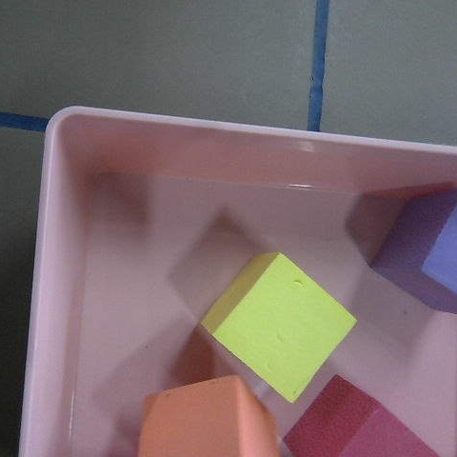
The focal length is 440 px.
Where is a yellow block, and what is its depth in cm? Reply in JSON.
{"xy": [280, 324], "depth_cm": 25.6}
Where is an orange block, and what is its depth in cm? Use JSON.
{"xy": [208, 419], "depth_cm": 22.8}
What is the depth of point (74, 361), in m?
0.293
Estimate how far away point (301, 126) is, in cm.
33.1
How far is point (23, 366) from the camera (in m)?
0.300
